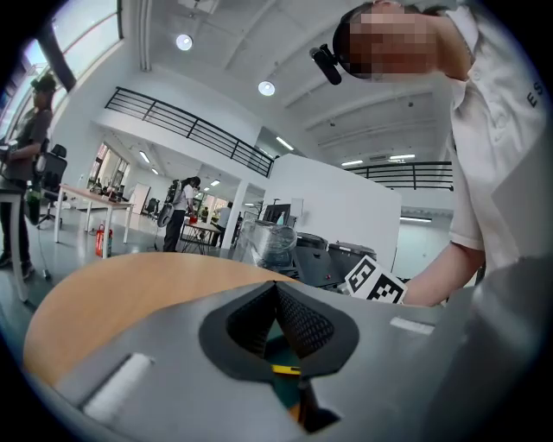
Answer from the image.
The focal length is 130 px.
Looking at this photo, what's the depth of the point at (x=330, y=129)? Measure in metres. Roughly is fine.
5.1m

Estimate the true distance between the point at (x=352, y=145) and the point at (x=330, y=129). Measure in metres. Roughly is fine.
1.5m

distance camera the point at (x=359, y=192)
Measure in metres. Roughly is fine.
2.1m

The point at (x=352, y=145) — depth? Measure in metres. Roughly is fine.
5.4m

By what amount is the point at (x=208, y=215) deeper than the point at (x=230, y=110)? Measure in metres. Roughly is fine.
4.4m

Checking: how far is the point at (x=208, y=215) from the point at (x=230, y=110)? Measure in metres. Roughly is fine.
6.3m

